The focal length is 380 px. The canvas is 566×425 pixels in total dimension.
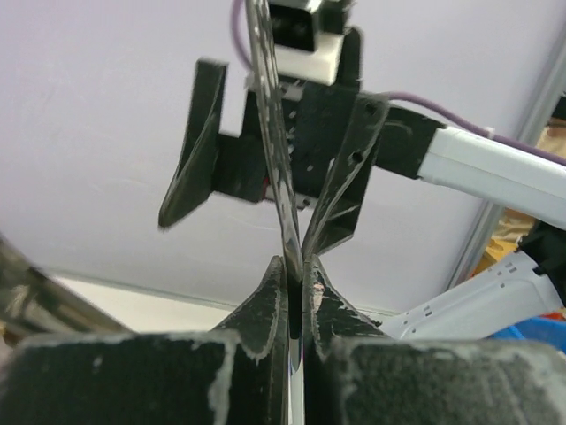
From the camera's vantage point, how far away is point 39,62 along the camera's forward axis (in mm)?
620

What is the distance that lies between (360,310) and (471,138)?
53.8 centimetres

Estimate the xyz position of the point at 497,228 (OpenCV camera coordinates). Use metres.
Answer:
(0.431, 0.033, 0.742)

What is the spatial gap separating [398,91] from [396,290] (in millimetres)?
403

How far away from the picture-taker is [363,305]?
0.804 meters

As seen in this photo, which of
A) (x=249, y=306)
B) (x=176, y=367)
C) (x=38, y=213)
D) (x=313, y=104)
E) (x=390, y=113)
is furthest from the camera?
(x=38, y=213)

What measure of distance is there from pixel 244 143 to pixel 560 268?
0.334 meters

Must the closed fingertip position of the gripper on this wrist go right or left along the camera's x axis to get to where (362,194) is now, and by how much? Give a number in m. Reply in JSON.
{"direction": "right", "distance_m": 0.051}

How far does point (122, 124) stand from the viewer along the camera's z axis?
0.657 m

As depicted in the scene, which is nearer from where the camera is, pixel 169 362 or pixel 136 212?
pixel 169 362

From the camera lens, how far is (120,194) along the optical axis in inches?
27.58

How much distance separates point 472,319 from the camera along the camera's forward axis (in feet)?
1.346

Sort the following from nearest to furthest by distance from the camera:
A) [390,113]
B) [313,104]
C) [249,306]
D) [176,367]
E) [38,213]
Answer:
[176,367] → [249,306] → [313,104] → [390,113] → [38,213]

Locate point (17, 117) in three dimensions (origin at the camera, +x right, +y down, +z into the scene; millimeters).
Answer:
(-438, -157, 649)

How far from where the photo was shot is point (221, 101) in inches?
10.69

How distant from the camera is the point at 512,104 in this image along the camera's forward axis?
2.174 ft

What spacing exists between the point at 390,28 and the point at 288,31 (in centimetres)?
43.0

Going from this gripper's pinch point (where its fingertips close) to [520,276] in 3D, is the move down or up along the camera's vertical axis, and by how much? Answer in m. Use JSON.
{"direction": "down", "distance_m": 0.049}

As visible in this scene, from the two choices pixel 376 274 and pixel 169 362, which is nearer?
pixel 169 362

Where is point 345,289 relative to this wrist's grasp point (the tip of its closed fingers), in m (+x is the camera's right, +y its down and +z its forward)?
(0.125, 0.140, 0.639)

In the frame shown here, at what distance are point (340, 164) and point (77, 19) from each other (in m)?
0.566

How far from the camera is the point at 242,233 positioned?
0.735 metres

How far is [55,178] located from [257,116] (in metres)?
0.546

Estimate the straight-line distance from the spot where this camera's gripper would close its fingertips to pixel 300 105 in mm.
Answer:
159

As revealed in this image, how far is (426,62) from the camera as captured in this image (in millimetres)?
634

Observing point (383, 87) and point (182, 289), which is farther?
point (182, 289)

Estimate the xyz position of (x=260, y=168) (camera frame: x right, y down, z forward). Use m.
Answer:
(-0.017, -0.034, 0.297)
